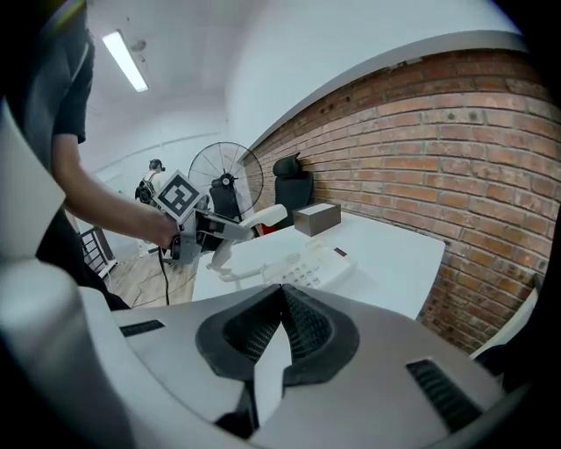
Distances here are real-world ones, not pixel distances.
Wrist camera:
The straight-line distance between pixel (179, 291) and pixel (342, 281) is 72.9 inches.
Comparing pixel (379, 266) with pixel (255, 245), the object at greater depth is pixel (255, 245).
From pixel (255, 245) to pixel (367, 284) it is 17.5 inches.
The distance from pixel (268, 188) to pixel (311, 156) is 39.9 inches.
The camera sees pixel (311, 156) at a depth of 35.2 inches.
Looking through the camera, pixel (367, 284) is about 11.0 inches away.
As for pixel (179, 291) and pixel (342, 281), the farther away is pixel (179, 291).
